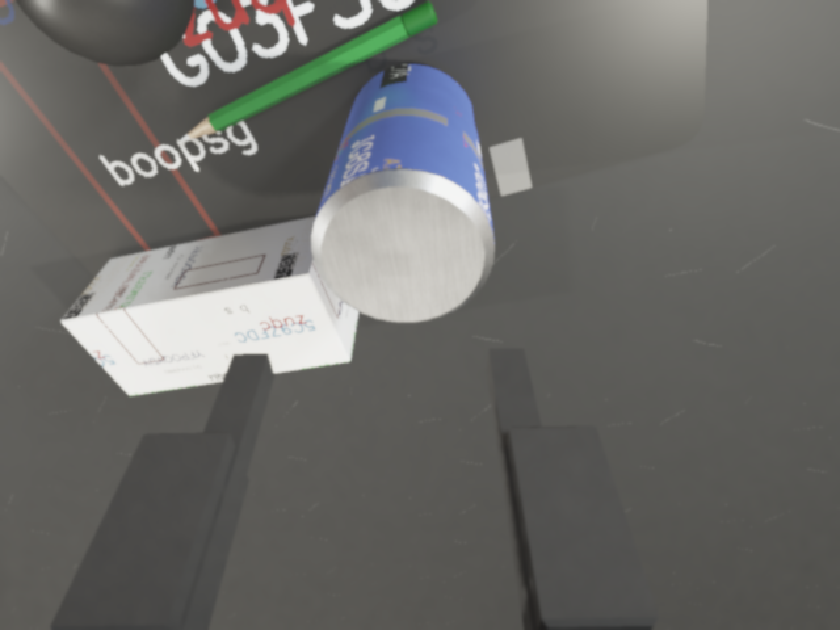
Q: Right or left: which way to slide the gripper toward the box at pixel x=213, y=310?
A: Left
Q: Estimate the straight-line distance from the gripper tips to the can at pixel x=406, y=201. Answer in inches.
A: 2.1 in
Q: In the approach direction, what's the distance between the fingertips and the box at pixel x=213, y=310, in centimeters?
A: 11.2 cm
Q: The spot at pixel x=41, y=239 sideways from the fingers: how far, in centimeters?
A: 22.8 cm left
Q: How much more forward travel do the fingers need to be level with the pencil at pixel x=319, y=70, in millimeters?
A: 161 mm
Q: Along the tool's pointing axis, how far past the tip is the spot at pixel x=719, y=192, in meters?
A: 0.167 m
